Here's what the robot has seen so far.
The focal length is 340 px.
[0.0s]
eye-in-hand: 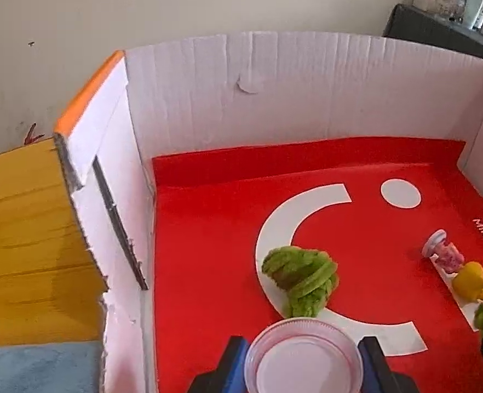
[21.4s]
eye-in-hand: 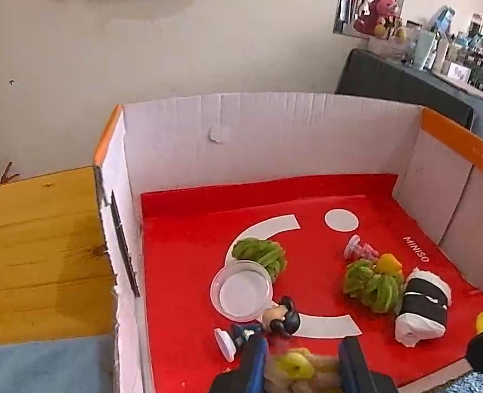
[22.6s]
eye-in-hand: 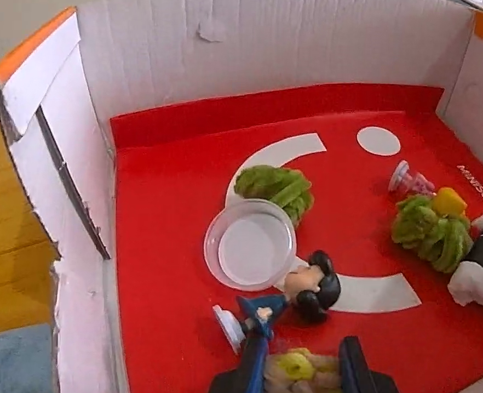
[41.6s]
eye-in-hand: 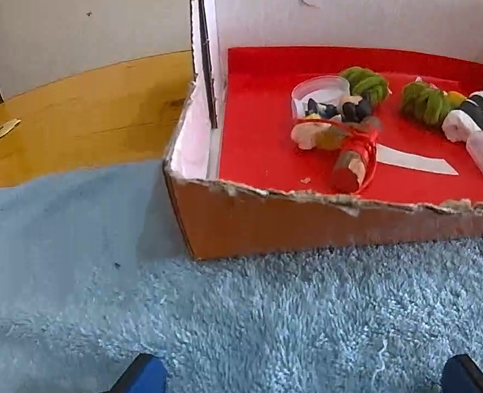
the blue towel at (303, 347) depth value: 4.3 inches
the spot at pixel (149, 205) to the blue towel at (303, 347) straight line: 4.3 inches
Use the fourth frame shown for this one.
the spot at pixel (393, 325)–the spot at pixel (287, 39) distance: 9.7 inches
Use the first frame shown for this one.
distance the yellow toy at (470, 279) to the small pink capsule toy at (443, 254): 0.9 inches
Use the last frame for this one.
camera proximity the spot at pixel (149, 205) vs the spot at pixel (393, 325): The spot at pixel (393, 325)
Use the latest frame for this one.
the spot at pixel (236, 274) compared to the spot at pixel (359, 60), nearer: The spot at pixel (236, 274)
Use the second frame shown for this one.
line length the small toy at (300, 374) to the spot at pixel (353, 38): 55.9 inches
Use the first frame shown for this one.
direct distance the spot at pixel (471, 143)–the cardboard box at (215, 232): 9.2 inches
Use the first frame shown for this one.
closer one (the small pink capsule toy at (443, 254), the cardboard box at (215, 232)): The small pink capsule toy
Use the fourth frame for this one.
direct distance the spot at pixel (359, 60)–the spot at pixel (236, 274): 9.3 inches
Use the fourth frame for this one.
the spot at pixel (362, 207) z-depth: 3.9 inches
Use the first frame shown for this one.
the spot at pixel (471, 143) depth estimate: 9.8 inches
